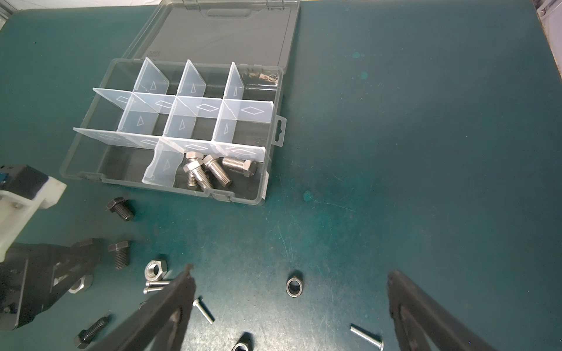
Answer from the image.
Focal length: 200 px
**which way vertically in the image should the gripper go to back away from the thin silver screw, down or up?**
Up.

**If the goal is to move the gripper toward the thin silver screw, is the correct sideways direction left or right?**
Right.

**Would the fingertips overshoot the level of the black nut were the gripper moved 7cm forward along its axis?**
No.

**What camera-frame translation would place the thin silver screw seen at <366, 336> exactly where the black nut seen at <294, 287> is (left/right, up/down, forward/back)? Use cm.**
Left by 8.5cm, up by 4.1cm, forward by 2.5cm.

